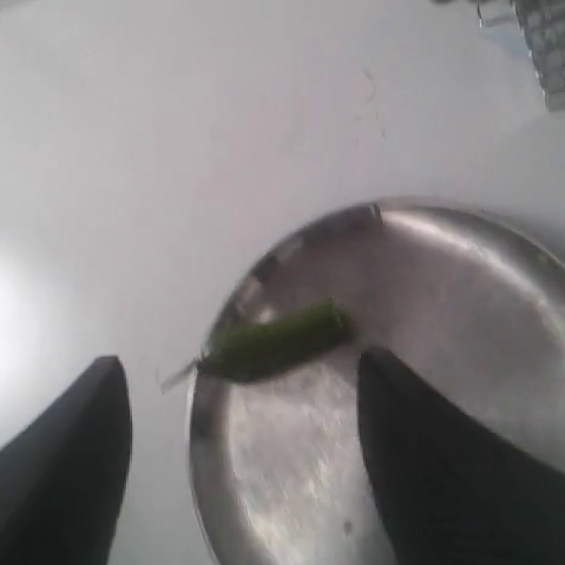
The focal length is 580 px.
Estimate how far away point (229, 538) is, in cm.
35.6
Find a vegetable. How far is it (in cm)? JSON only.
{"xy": [276, 340], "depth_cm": 38.2}
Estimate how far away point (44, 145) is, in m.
0.697
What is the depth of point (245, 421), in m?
0.386
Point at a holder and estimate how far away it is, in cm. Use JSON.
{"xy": [559, 47], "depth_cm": 38.1}
